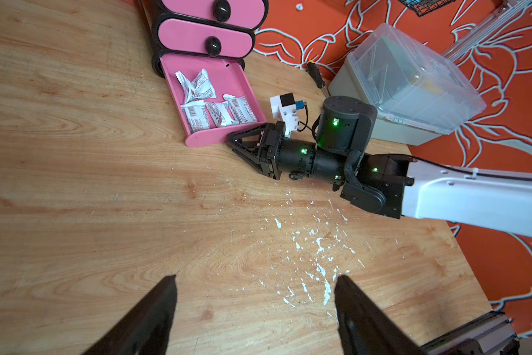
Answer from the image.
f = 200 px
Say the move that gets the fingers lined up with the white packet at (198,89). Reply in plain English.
Move the gripper 4.2 inches left and 1.9 inches up.
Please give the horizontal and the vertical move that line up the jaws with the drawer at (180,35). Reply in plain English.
Correction is 4.9 inches left and 5.2 inches up.
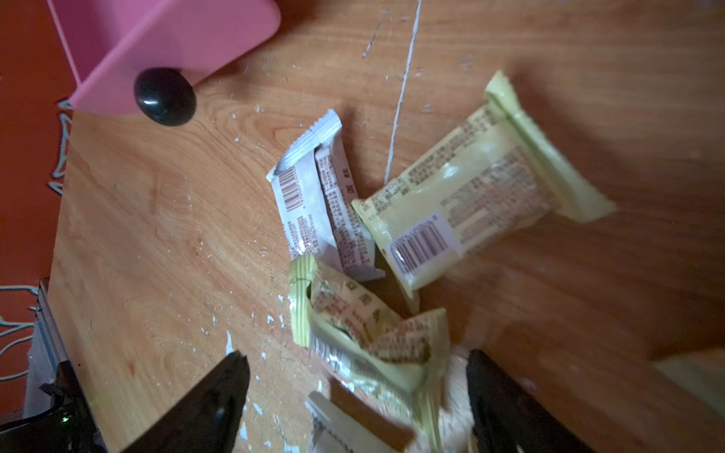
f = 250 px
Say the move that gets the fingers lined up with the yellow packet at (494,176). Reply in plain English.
Move the gripper 2.0 inches right and 2.4 inches up.
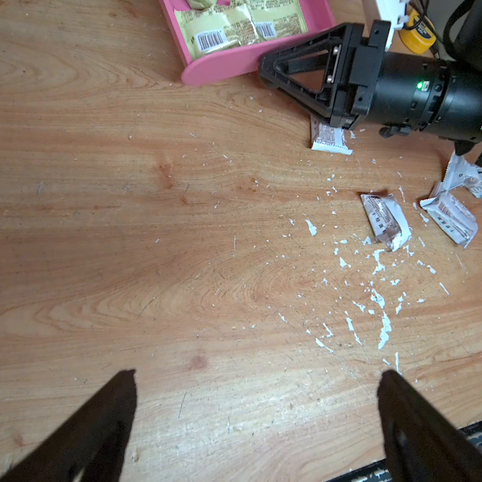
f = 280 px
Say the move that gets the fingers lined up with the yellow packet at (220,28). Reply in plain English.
Move the gripper 1.2 inches left and 5.0 inches up.
